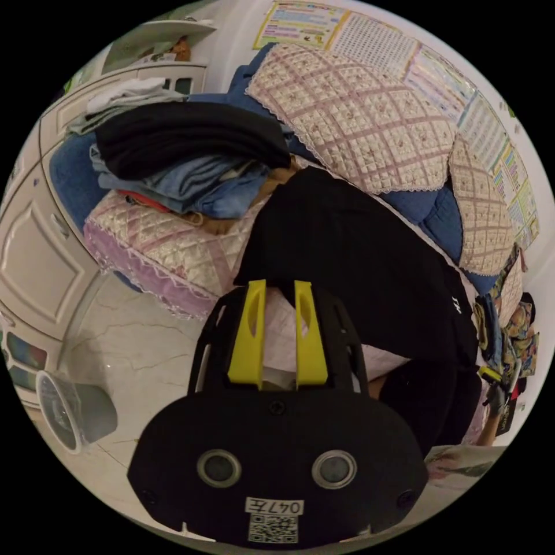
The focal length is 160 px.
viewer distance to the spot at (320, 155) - 25.4 inches
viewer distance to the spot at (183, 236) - 13.3 inches
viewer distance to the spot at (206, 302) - 13.0 inches
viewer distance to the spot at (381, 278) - 16.3 inches
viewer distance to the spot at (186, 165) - 7.1 inches
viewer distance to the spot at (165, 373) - 29.7 inches
